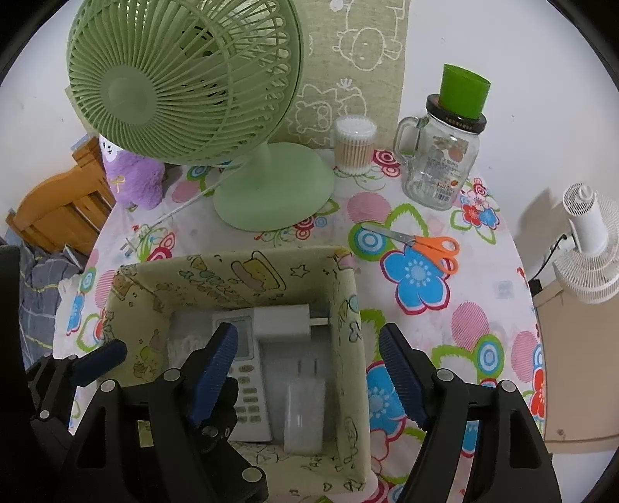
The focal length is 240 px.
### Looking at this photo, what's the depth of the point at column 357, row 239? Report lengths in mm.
271 mm.

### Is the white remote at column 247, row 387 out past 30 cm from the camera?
No.

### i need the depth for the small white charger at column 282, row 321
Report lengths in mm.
185 mm.

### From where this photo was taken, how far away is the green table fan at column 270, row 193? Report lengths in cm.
29.3 cm.

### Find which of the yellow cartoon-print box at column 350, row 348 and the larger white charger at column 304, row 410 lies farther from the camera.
The larger white charger.

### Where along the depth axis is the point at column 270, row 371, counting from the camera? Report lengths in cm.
20.1 cm.

